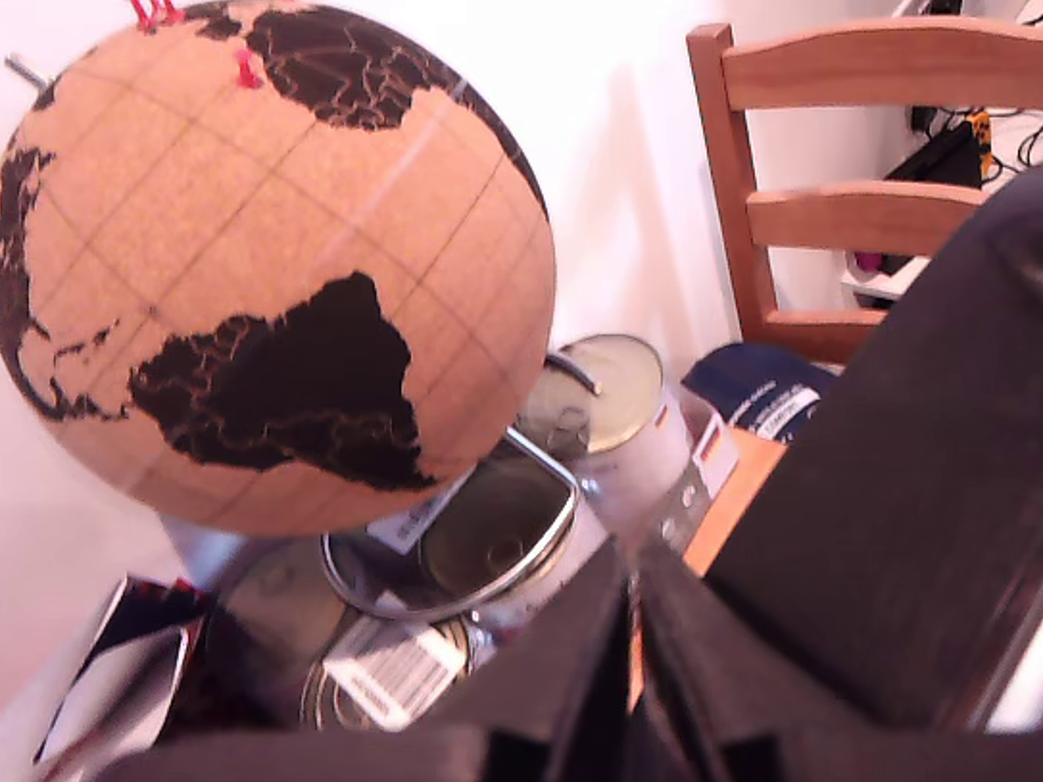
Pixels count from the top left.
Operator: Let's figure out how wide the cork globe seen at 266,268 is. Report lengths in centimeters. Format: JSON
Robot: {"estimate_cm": 22.1}
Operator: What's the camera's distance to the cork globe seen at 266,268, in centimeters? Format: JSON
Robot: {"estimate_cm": 30.3}
